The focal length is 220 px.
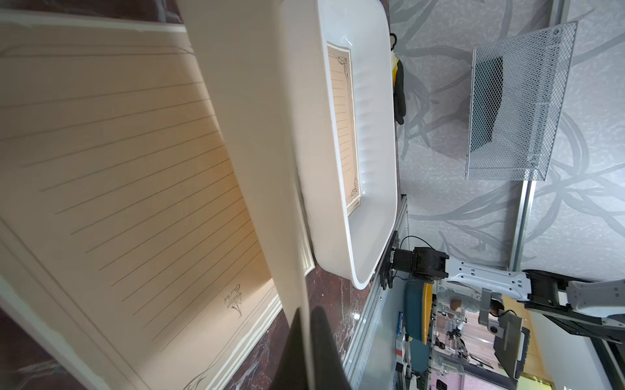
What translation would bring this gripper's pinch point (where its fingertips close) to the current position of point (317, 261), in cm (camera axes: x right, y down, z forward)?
(0.9, 4.0, 21.8)

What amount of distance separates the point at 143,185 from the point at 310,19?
0.176 meters

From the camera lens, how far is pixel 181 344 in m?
0.167

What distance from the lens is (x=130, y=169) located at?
5.38 inches

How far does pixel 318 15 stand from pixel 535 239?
1.007 meters

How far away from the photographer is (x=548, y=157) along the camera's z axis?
620 mm

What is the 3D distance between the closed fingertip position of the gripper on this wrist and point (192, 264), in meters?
0.121

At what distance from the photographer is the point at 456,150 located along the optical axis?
30.01 inches

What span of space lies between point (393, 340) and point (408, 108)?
0.780m

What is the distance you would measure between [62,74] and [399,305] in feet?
3.221

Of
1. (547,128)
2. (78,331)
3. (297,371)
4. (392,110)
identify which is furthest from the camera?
(547,128)

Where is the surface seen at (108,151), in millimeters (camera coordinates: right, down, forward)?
(-119, -23, 128)

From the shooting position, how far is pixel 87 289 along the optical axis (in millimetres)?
122

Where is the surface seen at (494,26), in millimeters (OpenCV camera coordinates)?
(498, -425, 590)

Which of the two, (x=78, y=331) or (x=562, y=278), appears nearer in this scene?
(x=78, y=331)

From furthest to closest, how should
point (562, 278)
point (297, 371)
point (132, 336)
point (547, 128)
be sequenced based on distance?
point (547, 128), point (562, 278), point (132, 336), point (297, 371)

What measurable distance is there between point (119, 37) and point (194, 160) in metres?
0.078

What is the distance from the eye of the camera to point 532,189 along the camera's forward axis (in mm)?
690

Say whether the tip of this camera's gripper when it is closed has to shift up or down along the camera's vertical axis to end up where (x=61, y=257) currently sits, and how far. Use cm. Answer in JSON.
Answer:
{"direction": "up", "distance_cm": 1.9}

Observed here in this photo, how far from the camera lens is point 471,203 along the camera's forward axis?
2.658 ft

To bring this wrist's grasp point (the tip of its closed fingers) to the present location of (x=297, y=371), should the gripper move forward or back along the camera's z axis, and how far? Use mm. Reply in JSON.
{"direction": "back", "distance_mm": 33}

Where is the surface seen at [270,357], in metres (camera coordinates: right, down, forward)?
(-0.047, 0.178, 0.253)

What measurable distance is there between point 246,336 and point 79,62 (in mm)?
234

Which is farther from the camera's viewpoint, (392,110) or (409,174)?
(409,174)

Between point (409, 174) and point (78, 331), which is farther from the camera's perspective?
point (409, 174)

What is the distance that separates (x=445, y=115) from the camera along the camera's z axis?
736 mm

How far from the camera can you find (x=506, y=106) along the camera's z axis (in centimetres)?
61.8
